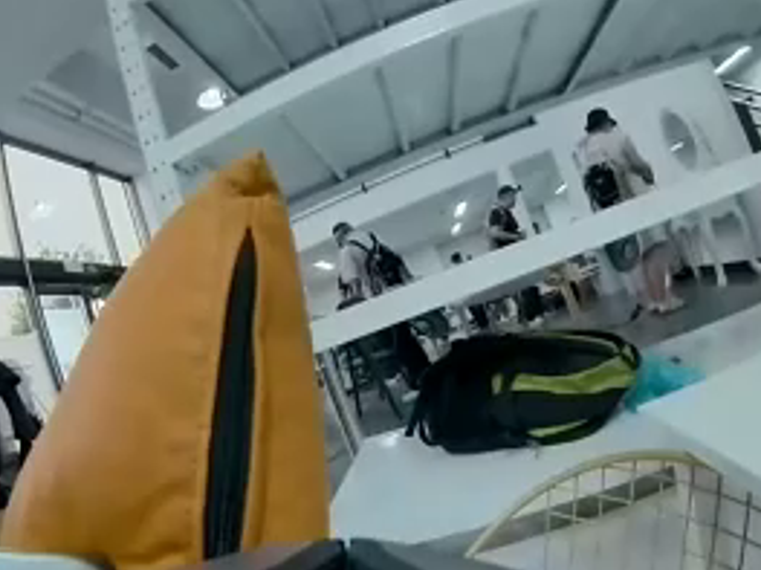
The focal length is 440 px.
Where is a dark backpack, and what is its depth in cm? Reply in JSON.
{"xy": [496, 392], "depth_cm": 79.9}
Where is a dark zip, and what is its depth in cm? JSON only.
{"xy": [232, 409], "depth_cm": 15.1}
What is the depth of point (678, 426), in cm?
41.7
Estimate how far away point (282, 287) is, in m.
0.174
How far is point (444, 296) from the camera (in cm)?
65.3
